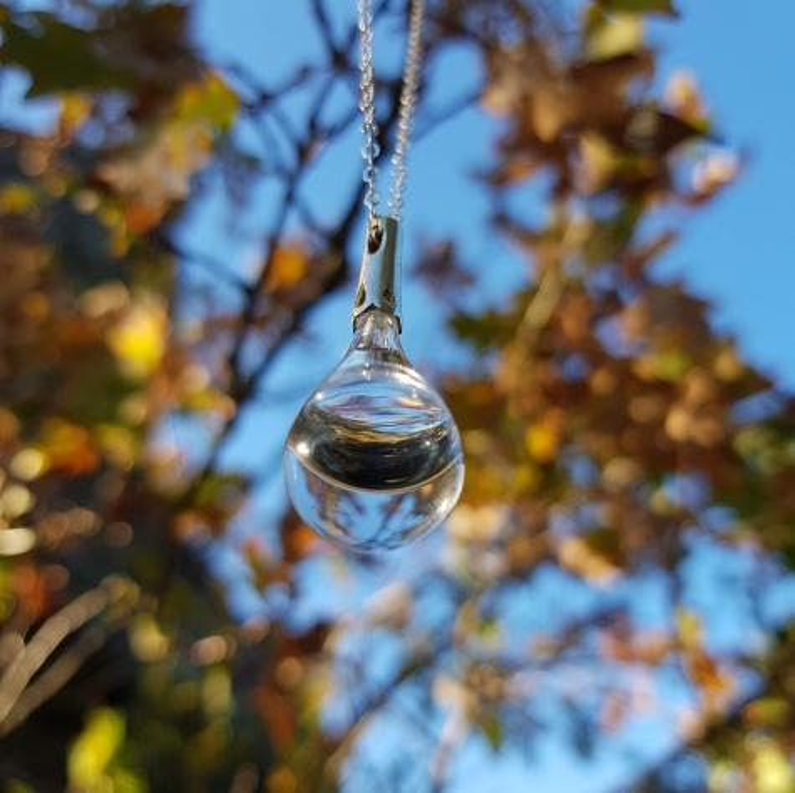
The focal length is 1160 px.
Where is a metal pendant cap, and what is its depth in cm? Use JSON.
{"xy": [380, 271], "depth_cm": 11.8}
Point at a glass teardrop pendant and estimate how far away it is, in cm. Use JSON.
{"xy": [375, 432], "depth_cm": 10.4}
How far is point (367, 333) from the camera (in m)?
0.115
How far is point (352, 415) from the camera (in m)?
0.104
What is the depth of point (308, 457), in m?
0.105
